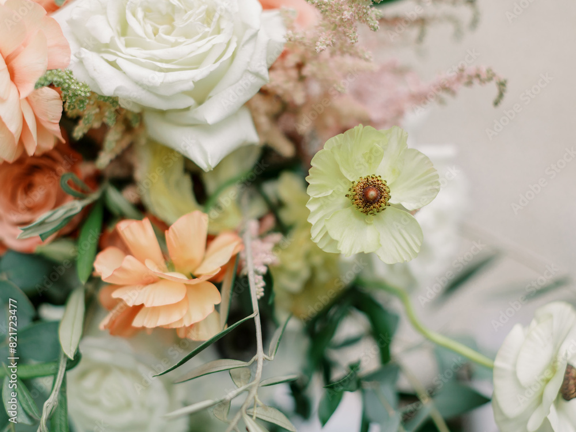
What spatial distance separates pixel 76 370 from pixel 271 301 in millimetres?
184

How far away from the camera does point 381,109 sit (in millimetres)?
359

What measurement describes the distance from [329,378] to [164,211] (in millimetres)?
230

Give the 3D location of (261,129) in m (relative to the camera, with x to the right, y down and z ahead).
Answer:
(-0.02, -0.07, 0.32)

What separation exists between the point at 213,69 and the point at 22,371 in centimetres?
24

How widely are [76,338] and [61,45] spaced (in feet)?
0.61

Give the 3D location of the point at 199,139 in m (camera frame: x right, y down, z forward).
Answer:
(-0.06, -0.05, 0.27)

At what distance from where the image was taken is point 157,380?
318 mm

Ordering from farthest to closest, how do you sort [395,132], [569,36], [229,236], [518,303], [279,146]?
[569,36], [518,303], [279,146], [229,236], [395,132]

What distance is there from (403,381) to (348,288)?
12.2 inches

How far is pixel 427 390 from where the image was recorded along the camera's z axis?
1.53ft

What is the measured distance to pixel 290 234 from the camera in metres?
0.36

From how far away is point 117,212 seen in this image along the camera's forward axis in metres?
0.32

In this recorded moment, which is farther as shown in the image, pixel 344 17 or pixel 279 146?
pixel 279 146

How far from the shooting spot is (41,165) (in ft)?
1.08

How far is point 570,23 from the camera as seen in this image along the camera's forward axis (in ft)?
2.09

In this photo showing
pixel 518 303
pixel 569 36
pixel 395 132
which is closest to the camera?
pixel 395 132

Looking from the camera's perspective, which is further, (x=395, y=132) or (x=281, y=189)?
(x=281, y=189)

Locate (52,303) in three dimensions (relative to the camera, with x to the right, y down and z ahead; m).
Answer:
(-0.21, 0.08, 0.36)

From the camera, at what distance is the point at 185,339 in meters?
0.33

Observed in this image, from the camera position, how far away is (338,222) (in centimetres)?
23

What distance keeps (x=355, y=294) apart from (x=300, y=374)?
0.10 metres

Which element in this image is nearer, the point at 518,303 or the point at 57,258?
the point at 57,258
